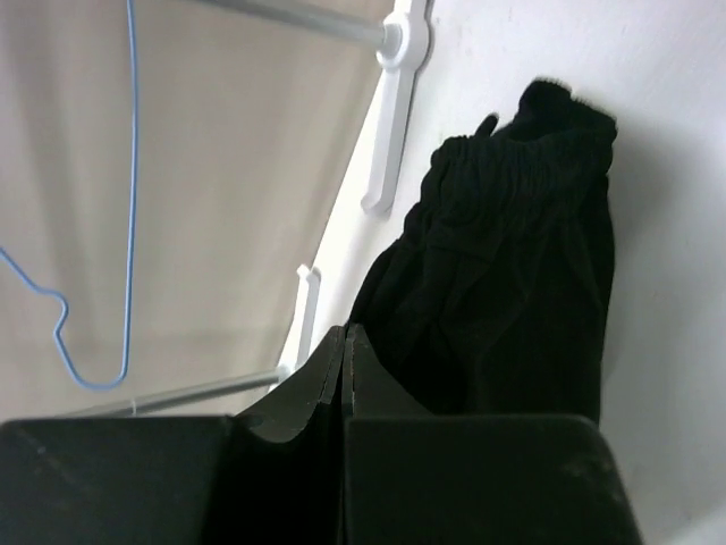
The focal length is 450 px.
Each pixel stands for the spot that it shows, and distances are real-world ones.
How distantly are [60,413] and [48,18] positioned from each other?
22.48 inches

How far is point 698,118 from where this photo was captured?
0.273 metres

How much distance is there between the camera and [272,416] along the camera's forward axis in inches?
3.00

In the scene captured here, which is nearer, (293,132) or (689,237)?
(689,237)

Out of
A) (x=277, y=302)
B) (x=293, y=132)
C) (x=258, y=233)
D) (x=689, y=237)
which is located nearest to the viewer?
(x=689, y=237)

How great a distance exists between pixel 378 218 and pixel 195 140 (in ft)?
0.739

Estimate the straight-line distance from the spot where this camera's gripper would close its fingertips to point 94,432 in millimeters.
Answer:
117

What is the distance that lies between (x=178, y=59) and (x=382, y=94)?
0.210 meters

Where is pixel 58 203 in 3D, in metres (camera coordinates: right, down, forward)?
(-0.324, -0.076, 0.469)

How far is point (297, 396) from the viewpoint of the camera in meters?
0.087

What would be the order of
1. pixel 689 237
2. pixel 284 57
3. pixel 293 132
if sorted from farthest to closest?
pixel 293 132, pixel 284 57, pixel 689 237

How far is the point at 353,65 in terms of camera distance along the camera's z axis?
0.521 m

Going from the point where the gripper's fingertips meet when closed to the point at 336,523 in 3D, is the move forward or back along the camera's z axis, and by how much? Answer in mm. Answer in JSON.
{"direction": "back", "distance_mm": 79}

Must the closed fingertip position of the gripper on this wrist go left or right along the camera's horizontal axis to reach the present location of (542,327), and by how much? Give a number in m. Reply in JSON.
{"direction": "right", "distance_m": 0.098}

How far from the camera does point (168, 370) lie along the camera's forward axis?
2.413 ft

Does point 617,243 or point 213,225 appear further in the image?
point 213,225

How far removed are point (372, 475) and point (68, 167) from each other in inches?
20.85

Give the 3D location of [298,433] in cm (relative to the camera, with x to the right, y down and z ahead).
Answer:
(-0.9, 2.2, 6.4)

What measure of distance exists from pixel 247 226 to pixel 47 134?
24.6 centimetres

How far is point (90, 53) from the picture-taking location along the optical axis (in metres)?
0.392

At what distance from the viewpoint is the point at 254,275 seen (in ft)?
2.232

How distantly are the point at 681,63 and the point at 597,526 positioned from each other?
1.133 ft

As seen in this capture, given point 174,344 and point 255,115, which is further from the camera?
point 174,344

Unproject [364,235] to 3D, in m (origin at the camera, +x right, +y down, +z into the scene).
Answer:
(-0.001, -0.051, 0.573)

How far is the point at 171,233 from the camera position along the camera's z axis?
0.560 meters

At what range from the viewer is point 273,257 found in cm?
67.2

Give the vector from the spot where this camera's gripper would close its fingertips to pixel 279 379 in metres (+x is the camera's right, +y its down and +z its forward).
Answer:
(-0.131, 0.146, 0.563)
